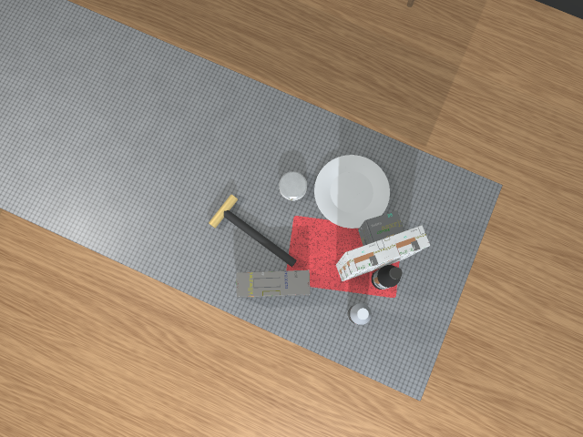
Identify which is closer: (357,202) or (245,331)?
(357,202)

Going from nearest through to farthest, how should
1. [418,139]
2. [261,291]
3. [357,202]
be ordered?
[261,291] → [357,202] → [418,139]

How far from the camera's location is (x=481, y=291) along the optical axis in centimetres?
222.8

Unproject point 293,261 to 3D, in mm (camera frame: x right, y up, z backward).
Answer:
(7, -127, -1463)

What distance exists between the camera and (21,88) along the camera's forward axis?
63.15 inches

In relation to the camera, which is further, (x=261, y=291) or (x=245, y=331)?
(x=245, y=331)

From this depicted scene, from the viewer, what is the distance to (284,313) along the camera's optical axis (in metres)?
1.460

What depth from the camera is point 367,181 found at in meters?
1.529

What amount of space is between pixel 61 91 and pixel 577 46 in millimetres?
2365

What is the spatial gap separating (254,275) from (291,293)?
0.117 meters

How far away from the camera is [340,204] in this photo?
1.517 meters

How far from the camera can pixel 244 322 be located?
2.213 metres

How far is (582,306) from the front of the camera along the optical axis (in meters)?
2.210

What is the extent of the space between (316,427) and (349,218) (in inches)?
42.88

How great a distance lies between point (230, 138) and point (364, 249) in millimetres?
616

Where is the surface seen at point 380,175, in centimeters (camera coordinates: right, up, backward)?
(27.3, 13.3, -152.4)

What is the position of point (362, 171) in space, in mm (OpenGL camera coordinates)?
(218, 145, -1534)

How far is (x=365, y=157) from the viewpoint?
1533mm

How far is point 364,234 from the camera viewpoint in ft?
4.639

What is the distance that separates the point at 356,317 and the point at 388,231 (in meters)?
0.246

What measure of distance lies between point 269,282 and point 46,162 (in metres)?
0.789

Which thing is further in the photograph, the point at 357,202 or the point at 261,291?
the point at 357,202

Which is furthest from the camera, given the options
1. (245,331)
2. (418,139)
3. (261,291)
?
(418,139)
